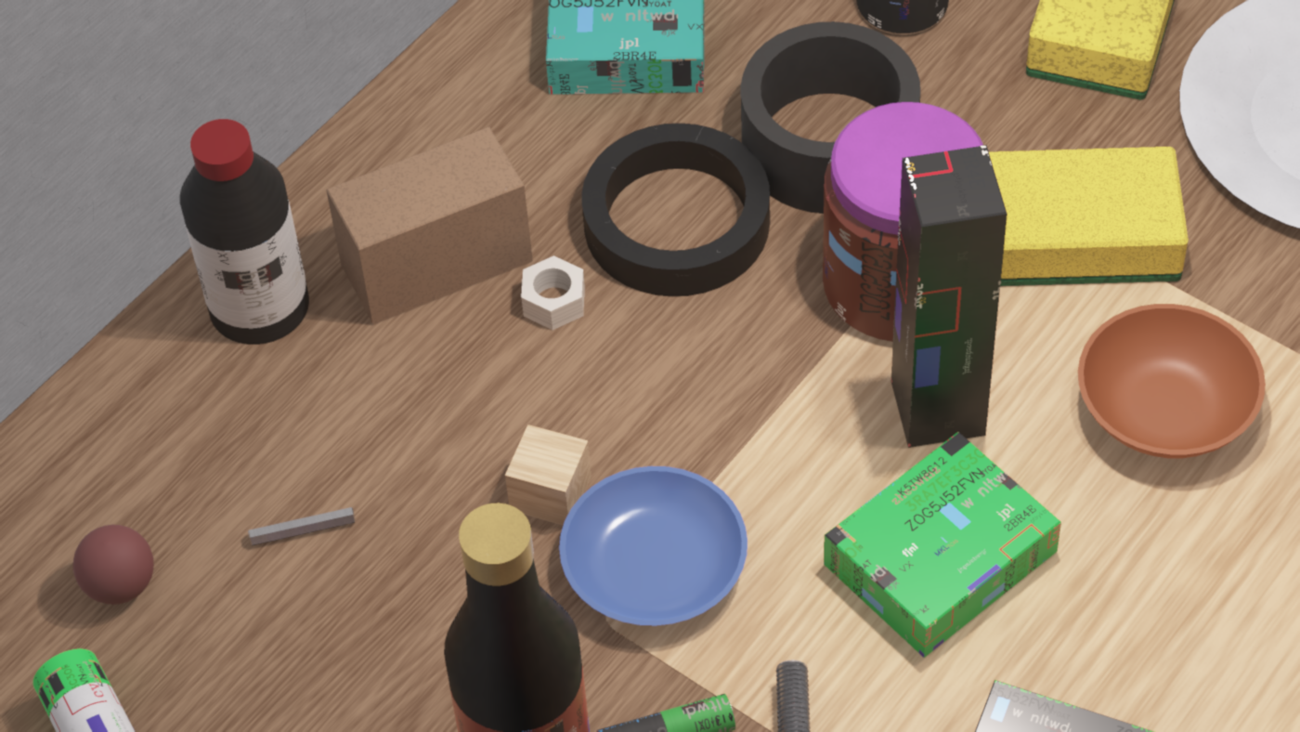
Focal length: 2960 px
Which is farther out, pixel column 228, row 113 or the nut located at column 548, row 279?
Pixel column 228, row 113.
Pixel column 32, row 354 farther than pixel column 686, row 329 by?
116 cm.
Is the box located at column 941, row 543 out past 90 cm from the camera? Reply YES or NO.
YES.
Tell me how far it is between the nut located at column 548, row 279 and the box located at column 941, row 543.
27 cm.
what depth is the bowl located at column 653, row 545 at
149 cm.
